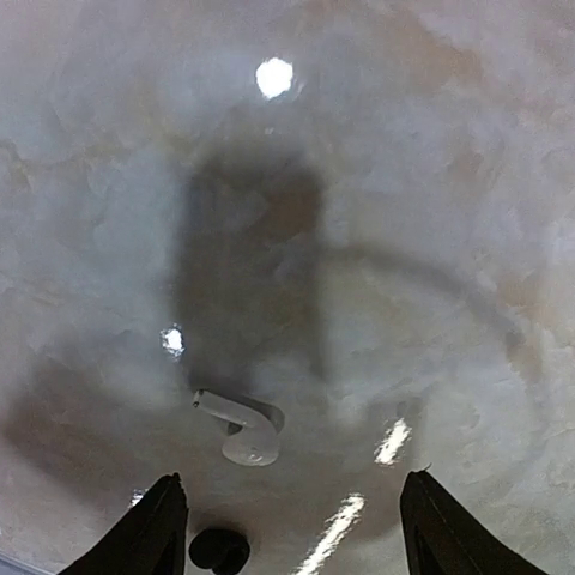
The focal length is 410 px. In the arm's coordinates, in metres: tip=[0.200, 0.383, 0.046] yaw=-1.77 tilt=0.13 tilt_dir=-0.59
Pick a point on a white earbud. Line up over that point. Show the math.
White earbud: at (254, 446)
Where the gripper would land: (286, 414)
Error right in the picture ≈ -0.011 m
Error up in the picture ≈ -0.012 m
Picture right, in the arm's axes = (cos(yaw), sin(yaw)) = (cos(-1.77), sin(-1.77)) = (-0.198, -0.980)
Picture up, in the arm's axes = (-sin(yaw), cos(yaw)) = (0.980, -0.198)
Move = error right × picture right + error up × picture up = -0.011 × (-0.198, -0.980) + (-0.012) × (0.980, -0.198) = (-0.010, 0.013) m
New position = tip + move = (0.200, 0.383) + (-0.010, 0.013) = (0.190, 0.396) m
Distance to move = √((-0.010)² + 0.013²) = 0.016 m
Lined up before the move (within 0.02 m)? 0.016 < 0.02, so yes
